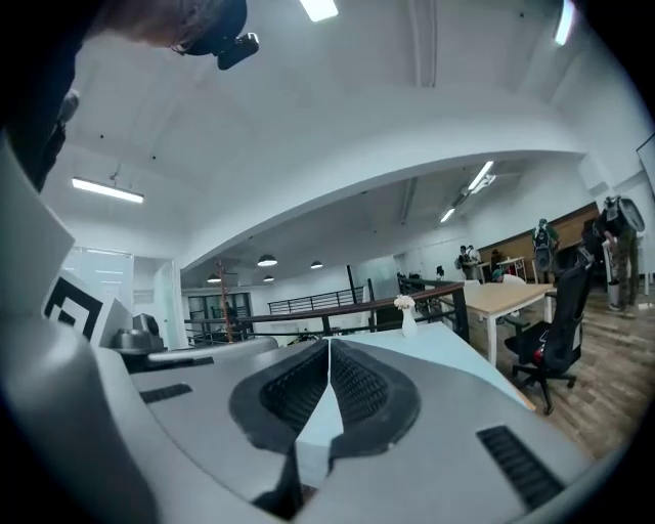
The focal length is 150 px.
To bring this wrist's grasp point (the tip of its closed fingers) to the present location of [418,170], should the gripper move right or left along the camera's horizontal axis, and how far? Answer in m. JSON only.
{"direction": "right", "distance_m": 0.903}

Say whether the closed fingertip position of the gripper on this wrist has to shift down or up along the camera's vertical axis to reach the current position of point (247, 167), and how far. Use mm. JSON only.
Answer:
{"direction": "up", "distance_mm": 1590}

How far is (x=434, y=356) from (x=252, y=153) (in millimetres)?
3216

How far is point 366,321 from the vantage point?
488.6cm

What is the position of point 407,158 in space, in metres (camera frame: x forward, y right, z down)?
(1.274, 0.783, -1.045)

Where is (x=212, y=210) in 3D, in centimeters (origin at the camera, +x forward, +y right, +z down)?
(237.6, -214.9, -96.7)

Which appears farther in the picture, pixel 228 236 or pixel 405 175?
pixel 228 236

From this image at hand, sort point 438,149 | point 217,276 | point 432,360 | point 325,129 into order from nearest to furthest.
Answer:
point 432,360 → point 438,149 → point 325,129 → point 217,276

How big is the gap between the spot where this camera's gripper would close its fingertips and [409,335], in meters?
1.083

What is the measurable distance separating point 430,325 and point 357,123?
90.79 inches

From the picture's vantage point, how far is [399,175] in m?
1.377

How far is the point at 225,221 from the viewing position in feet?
7.154

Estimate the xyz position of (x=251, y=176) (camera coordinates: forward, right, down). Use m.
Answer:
(2.040, -1.189, -1.318)

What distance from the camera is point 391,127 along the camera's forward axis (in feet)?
4.478

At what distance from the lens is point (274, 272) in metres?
7.792

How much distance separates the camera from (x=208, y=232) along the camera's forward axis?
237.6 centimetres

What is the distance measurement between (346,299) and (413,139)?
703.3 cm

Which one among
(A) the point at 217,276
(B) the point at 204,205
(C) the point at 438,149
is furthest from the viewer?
(A) the point at 217,276

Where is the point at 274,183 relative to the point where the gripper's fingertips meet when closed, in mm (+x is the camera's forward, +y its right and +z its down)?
(1744, -710, -1096)

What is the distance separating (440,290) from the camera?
1.155 m

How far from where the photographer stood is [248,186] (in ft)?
6.715

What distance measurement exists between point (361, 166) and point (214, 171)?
2.829 metres

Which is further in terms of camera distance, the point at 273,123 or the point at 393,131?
the point at 273,123

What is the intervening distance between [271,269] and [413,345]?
25.631 feet

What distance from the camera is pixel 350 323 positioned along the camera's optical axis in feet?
22.849

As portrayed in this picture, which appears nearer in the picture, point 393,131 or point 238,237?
point 393,131

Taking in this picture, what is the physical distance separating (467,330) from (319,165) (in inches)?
88.75
